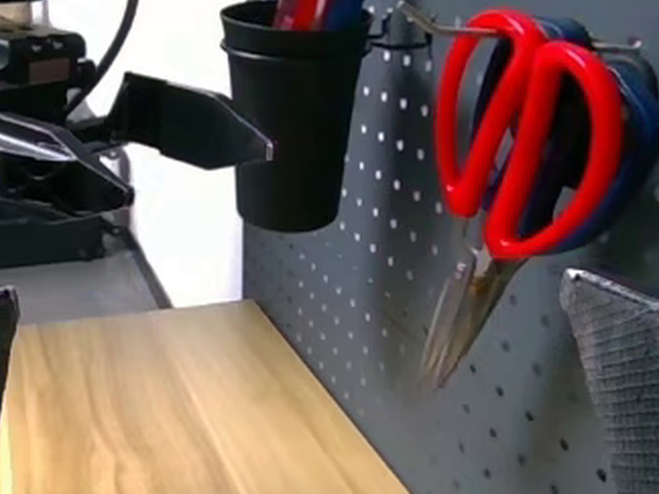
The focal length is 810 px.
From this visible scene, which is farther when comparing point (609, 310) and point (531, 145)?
point (531, 145)

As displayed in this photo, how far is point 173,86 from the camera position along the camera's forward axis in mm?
319

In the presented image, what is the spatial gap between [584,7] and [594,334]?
9.46 inches

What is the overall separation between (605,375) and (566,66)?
0.180m

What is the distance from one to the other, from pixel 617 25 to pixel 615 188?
6.5 cm

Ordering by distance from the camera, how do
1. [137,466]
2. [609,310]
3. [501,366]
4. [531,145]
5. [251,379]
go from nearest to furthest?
[609,310]
[531,145]
[501,366]
[137,466]
[251,379]

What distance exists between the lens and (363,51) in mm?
415

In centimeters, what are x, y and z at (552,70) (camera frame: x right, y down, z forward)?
(6.9, -5.6, 26.6)

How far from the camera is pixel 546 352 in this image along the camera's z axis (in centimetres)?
35.8

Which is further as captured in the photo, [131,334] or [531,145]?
[131,334]

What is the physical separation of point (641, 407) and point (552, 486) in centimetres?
29.8

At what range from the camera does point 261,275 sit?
0.731 meters

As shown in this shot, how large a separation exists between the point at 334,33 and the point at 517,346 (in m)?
0.171

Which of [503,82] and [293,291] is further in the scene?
[293,291]

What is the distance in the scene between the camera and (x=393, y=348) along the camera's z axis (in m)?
0.495

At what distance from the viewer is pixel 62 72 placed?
0.286 meters

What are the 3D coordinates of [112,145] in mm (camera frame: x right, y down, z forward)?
(-87, -41, 317)

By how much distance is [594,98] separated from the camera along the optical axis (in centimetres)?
25.7

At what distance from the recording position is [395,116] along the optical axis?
1.497 feet

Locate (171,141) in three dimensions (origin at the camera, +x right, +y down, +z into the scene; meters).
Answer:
(-0.065, -0.043, 0.326)

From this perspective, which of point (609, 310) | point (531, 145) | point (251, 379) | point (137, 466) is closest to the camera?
point (609, 310)

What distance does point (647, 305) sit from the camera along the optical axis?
0.296 ft

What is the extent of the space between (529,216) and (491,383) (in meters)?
0.132
